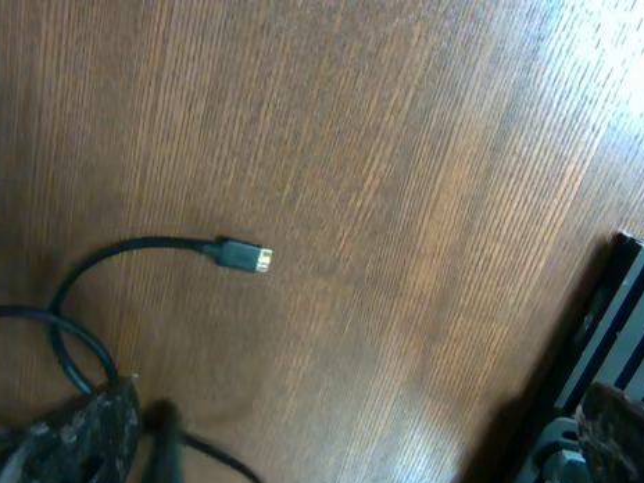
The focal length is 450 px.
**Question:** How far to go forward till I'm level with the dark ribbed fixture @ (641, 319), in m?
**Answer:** About 0.128 m

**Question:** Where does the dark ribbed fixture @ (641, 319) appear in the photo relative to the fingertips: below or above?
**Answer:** Above

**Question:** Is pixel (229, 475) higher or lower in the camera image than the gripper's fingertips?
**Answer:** Lower

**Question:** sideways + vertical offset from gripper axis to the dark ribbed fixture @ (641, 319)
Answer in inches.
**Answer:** Right: 5.8 in / down: 2.4 in

